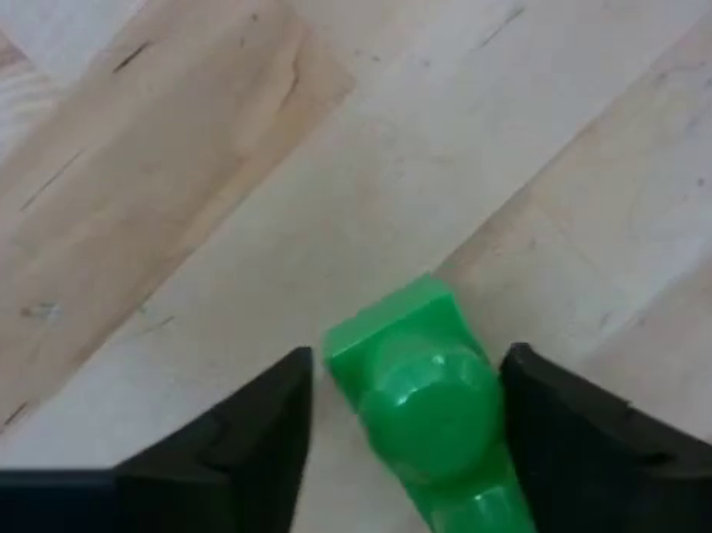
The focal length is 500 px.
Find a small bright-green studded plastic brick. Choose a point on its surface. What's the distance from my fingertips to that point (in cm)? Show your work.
Where the fingertips would meet: at (406, 365), depth ≈ 11.0 cm
Small bright-green studded plastic brick: at (426, 402), depth ≈ 8.7 cm
Ahead = object depth − fingertip depth = 8.7 − 11.0 = -2.3 cm
Right of the fingertips ≈ 0.1 cm
Down from the fingertips ≈ 0.3 cm
Straight-line distance = √(ahead² + right² + down²) = √((-2.3)² + 0.1² + 0.3²) = 2.3 cm
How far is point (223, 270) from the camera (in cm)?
11.7
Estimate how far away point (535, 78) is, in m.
0.113
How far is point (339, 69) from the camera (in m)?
0.110
